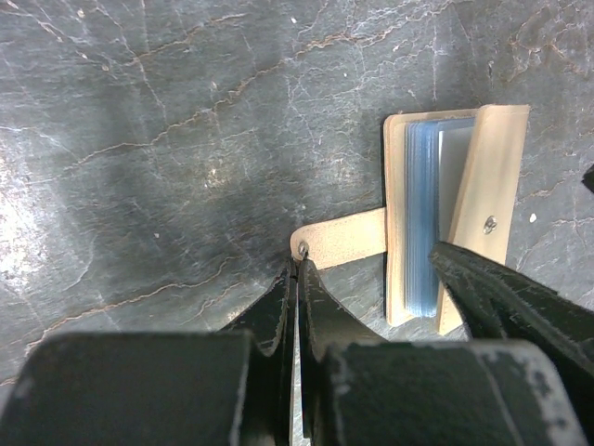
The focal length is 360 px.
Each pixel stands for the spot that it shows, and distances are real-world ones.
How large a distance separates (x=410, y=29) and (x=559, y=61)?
0.398ft

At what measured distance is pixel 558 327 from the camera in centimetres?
9.6

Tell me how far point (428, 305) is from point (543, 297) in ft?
0.225

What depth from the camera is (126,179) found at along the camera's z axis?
0.117 meters

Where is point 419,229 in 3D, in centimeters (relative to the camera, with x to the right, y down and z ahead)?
(5.3, 0.2, 16.6)

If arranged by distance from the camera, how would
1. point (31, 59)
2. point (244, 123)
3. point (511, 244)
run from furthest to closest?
1. point (511, 244)
2. point (244, 123)
3. point (31, 59)

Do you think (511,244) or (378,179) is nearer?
(378,179)

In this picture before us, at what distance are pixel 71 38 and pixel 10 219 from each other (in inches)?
2.18

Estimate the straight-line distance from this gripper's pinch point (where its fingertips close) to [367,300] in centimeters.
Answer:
4.9

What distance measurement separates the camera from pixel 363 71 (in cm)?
15.2

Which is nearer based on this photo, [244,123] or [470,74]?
[244,123]

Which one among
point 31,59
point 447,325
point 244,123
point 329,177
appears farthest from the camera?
point 447,325

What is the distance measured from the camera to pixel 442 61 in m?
0.172

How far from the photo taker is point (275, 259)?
15.0 cm

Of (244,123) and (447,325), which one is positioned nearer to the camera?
(244,123)

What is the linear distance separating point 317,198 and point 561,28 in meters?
0.187

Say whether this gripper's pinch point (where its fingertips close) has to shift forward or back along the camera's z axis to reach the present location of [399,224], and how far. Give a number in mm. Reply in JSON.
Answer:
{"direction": "forward", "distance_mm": 22}

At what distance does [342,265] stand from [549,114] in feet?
0.555

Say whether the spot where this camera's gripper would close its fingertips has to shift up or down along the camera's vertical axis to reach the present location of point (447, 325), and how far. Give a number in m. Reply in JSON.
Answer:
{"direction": "down", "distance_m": 0.030}

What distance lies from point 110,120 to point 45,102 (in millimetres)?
17

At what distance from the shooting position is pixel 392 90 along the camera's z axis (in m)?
0.161

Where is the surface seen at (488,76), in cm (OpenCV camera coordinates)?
(9.8, -7.7, 18.9)

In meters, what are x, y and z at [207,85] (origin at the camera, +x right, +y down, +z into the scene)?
(-0.032, -0.047, 0.123)

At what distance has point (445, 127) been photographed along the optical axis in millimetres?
152

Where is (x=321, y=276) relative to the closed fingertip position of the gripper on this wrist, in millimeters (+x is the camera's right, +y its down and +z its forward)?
(11, 4, 14)

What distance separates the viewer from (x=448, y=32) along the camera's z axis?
17.0 centimetres

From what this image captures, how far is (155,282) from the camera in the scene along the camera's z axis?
0.421 ft
